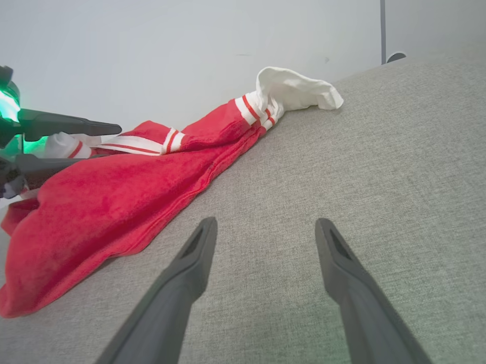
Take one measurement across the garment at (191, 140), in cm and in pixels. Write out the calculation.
True size ~ 27.5 cm
Edge pixels: (9, 245), (303, 76)
Apparent size = sqrt((303 - 9)**2 + (245 - 76)**2) = 339 px
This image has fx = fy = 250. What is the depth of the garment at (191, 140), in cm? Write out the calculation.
Distance from the camera = focal length * true size / apparent size = 250 * 27.5 / 339 = 20.3 cm
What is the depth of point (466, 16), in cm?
47.6
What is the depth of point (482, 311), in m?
0.112
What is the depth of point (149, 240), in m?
0.209
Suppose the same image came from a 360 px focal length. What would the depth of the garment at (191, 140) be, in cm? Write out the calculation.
Distance from the camera = focal length * true size / apparent size = 360 * 27.5 / 339 = 29.2 cm
